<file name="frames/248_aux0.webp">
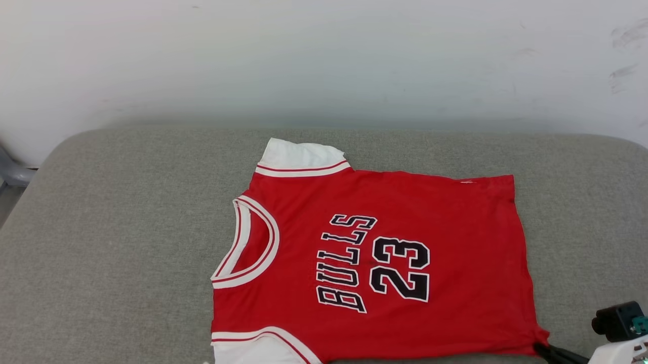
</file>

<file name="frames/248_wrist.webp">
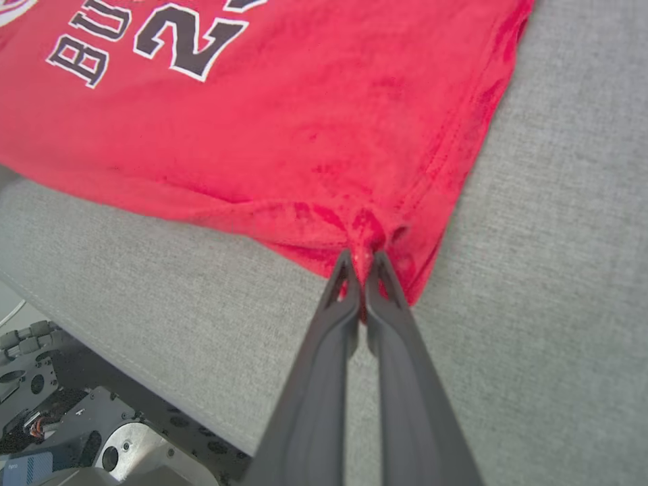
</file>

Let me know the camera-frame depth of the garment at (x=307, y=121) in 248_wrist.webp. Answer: 16.0 cm
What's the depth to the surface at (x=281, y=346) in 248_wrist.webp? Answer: 15.5 cm
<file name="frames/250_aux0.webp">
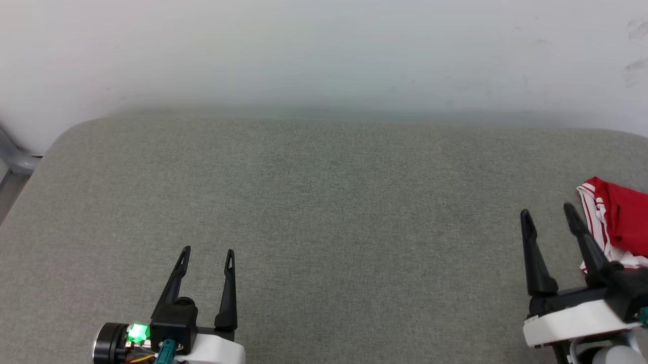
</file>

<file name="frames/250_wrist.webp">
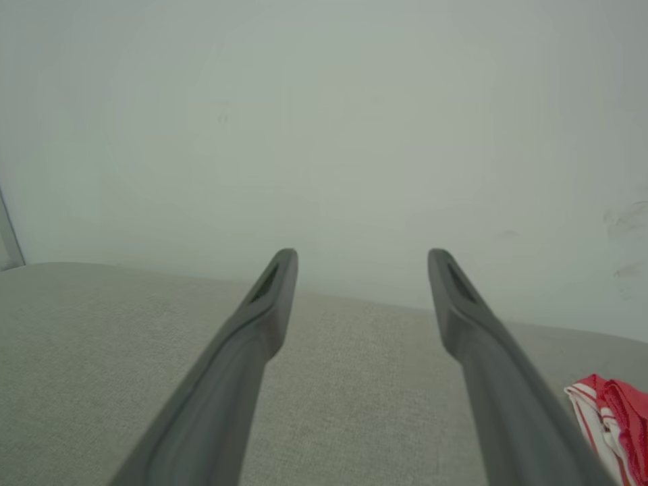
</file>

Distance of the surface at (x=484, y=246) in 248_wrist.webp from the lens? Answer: 12.8 cm
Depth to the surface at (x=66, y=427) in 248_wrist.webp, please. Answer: 46.3 cm
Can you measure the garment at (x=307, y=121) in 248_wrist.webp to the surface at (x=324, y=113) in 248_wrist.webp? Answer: 0.9 cm
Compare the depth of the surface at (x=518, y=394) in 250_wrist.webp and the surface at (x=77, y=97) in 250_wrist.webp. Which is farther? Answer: the surface at (x=77, y=97) in 250_wrist.webp
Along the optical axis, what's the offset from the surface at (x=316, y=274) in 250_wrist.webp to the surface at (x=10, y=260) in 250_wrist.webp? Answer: 28.4 cm
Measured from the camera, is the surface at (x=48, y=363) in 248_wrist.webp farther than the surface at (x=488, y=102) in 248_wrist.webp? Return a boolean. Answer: true
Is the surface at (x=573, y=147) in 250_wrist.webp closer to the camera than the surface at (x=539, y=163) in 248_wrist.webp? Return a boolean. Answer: false
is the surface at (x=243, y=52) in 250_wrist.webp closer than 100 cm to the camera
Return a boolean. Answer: true
